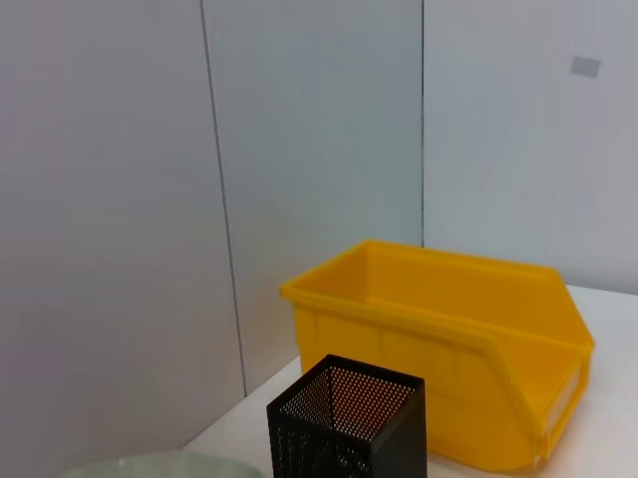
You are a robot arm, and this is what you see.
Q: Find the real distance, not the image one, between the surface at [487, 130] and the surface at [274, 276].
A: approx. 37.2 cm
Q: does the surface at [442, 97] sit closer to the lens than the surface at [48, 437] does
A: no
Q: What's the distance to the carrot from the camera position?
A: I don't see the carrot anywhere in the frame.
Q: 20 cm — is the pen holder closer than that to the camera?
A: no
